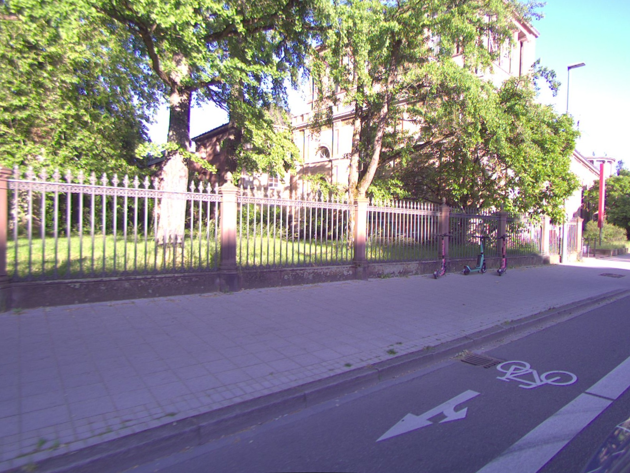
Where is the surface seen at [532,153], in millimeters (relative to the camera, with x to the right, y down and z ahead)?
(7989, -2920, 14325)

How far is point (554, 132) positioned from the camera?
14694mm

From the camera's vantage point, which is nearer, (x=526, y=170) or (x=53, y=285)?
(x=53, y=285)

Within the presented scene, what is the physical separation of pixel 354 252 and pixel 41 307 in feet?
21.9

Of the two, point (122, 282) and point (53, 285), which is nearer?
point (53, 285)

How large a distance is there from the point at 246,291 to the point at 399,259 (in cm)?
652

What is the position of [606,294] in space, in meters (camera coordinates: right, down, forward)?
(6.95, 1.33, 9.34)

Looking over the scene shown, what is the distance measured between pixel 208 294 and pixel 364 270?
4.24 meters

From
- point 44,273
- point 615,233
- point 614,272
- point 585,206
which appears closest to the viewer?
point 44,273

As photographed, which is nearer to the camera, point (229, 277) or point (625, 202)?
point (229, 277)

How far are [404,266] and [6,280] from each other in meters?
8.88

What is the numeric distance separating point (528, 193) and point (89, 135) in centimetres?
2058

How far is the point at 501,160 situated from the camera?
1689 centimetres

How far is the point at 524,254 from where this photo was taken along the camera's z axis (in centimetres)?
1543

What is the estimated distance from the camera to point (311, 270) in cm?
905

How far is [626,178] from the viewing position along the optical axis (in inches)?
1751

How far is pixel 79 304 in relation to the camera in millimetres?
6074

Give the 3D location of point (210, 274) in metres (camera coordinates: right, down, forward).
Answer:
(-2.02, 0.70, 7.55)

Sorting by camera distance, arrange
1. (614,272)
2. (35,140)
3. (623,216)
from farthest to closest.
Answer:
(623,216) > (35,140) > (614,272)

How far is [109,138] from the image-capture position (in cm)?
2641

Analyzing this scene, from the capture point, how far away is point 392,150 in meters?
16.0

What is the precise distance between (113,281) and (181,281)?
113cm

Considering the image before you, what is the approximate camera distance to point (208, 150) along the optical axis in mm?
37914
